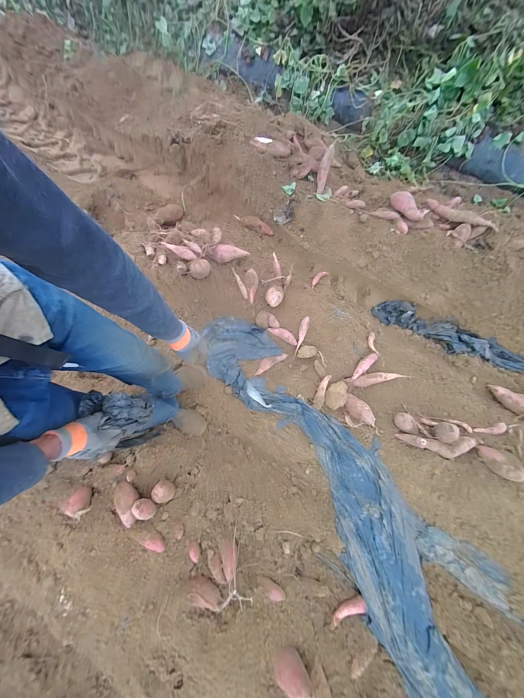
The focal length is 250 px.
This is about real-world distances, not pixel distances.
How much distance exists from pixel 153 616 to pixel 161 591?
85mm

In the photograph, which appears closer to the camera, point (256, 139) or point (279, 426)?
point (279, 426)

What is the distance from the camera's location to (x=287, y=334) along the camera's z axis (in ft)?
3.96

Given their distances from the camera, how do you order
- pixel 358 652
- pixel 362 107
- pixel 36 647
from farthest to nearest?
pixel 362 107 > pixel 36 647 > pixel 358 652

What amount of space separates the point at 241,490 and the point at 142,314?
906 millimetres

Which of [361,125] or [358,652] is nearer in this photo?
[358,652]

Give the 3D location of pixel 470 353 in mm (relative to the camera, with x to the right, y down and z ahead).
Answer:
(1102, 25, 1301)

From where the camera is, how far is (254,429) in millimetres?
1166

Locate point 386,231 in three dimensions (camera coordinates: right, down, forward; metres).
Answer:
(0.670, -0.636, 1.330)

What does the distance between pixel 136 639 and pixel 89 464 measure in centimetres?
69.5

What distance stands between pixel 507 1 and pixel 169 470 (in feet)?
9.31

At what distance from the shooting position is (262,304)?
1306 millimetres

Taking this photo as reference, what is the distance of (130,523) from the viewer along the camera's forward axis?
930 mm

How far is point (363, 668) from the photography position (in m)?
0.95

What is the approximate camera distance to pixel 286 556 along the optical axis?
1.04 m

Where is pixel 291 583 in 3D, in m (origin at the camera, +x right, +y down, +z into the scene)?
(0.122, 0.965, 1.013)

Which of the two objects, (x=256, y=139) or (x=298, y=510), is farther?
(x=256, y=139)

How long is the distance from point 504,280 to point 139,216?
1967 mm

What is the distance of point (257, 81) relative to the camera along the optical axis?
6.235ft

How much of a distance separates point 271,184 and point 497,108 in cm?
135.9

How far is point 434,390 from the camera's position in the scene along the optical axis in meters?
1.22

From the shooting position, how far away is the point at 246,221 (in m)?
1.50

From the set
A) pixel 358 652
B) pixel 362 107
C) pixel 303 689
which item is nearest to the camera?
pixel 303 689
